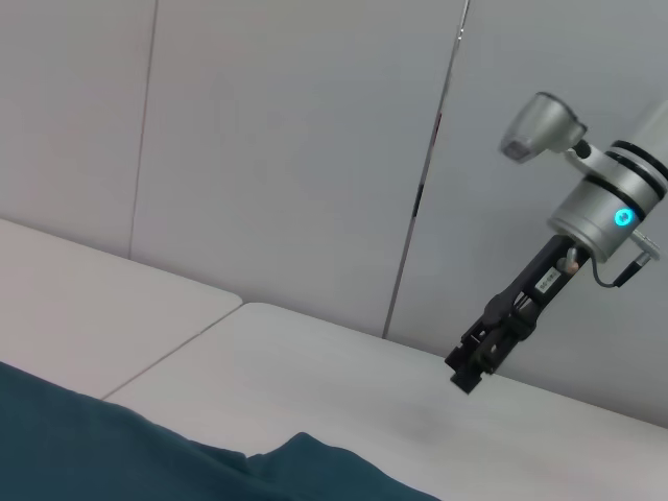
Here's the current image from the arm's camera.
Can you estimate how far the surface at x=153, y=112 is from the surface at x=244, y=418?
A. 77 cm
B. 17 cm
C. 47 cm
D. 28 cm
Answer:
C
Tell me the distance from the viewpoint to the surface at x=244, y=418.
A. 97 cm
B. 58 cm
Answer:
B
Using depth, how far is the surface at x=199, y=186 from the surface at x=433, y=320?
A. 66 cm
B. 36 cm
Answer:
B
